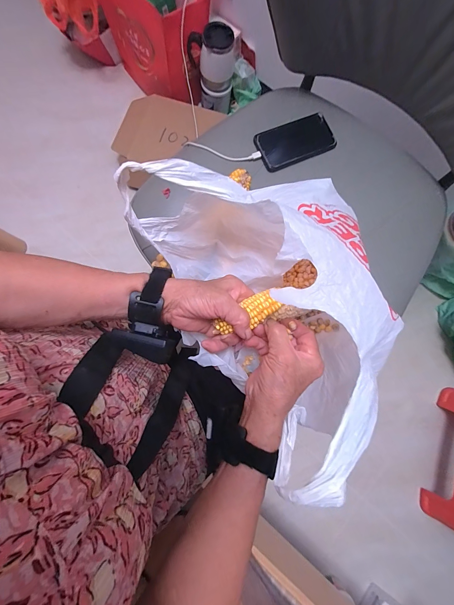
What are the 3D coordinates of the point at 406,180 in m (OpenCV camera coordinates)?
(0.317, -0.216, 0.472)

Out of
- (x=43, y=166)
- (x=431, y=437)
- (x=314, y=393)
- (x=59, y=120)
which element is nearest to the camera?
(x=314, y=393)

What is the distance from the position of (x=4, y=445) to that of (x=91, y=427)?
100 millimetres

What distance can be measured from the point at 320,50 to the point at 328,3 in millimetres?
59

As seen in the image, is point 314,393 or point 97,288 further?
point 314,393

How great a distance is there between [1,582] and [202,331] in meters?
0.234

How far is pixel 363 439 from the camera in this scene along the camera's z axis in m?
0.218

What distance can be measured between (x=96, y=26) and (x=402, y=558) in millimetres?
1810

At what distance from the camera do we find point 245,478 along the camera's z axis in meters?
0.249

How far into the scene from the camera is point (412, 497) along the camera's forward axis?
2.519 ft

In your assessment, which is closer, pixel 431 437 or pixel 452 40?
pixel 452 40

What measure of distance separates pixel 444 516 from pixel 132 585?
2.954 feet

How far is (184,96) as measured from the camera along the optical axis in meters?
0.899

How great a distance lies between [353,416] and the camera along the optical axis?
0.722ft

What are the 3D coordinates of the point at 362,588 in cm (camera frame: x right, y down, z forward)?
(37.0, 77.9, 73.0)

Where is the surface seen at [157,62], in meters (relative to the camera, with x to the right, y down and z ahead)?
(-0.211, -0.729, 0.812)

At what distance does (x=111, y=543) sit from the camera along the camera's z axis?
0.165 m

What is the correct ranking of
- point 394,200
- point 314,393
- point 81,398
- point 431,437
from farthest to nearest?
point 431,437, point 394,200, point 314,393, point 81,398

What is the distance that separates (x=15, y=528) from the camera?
0.141 metres

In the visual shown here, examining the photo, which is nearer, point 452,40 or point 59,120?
point 452,40

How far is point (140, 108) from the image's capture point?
2.926ft

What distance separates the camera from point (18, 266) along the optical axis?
249 millimetres

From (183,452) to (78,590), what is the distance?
221mm
